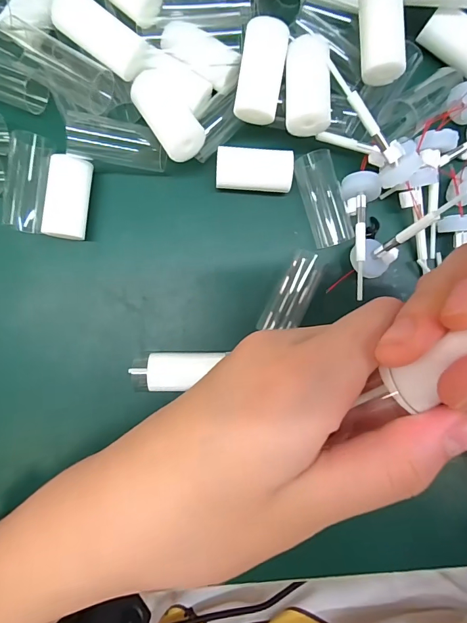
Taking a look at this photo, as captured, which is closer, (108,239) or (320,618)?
(108,239)

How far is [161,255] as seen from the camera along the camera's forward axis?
0.205m

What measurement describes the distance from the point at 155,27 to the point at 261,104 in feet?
0.228

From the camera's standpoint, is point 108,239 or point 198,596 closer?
point 108,239

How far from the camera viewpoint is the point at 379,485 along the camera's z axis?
9.7cm

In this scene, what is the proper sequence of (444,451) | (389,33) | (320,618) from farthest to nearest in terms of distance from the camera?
1. (320,618)
2. (389,33)
3. (444,451)

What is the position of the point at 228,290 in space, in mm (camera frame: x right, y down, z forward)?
(-3, -12, 207)

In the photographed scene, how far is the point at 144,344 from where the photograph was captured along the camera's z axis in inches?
8.14

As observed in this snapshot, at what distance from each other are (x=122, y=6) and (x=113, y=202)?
0.090 metres

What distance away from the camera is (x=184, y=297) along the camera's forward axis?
8.10 inches

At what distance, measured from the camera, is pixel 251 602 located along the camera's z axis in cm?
31.0

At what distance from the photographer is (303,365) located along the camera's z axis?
0.102 metres

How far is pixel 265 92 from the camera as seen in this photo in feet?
0.576

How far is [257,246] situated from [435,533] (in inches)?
7.81

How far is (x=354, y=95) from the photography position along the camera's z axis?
17.1cm

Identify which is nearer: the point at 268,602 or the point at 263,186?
the point at 263,186

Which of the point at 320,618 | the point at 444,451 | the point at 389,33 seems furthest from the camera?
the point at 320,618

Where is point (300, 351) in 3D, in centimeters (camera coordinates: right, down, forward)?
(1.9, 1.1, 10.6)

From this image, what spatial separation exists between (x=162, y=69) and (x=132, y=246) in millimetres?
92

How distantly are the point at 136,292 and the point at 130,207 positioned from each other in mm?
48

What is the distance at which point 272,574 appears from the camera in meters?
0.238

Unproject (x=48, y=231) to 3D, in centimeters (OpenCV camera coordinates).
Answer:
(-9.6, -4.2, 19.0)

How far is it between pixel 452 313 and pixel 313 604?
322 millimetres
